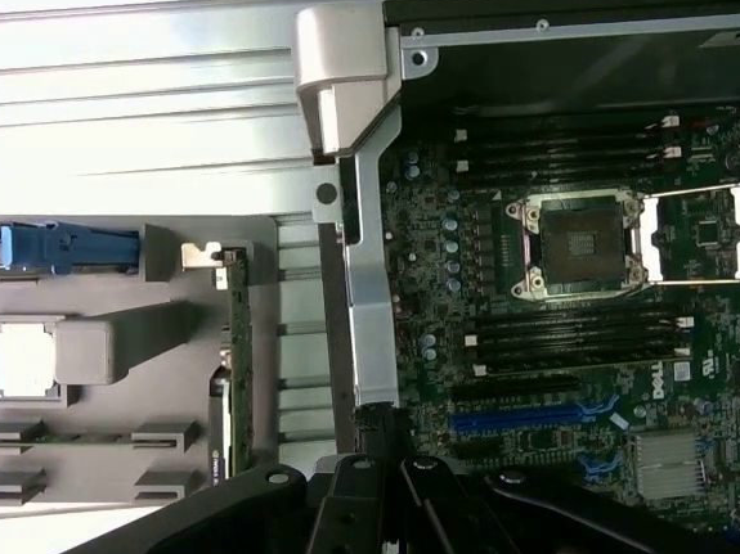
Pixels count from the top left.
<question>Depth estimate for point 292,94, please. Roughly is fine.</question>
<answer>approximately 0.36 m</answer>
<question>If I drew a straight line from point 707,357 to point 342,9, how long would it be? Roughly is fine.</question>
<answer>approximately 0.34 m</answer>
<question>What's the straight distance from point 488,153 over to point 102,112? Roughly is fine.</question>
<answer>approximately 0.28 m</answer>
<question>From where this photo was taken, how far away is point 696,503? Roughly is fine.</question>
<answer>approximately 0.36 m</answer>
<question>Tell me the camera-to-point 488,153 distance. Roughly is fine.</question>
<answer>approximately 0.35 m</answer>
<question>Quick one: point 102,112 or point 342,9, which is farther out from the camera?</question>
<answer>point 102,112</answer>
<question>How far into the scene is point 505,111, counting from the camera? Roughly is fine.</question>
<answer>approximately 0.34 m</answer>
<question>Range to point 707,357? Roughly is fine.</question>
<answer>approximately 0.36 m</answer>
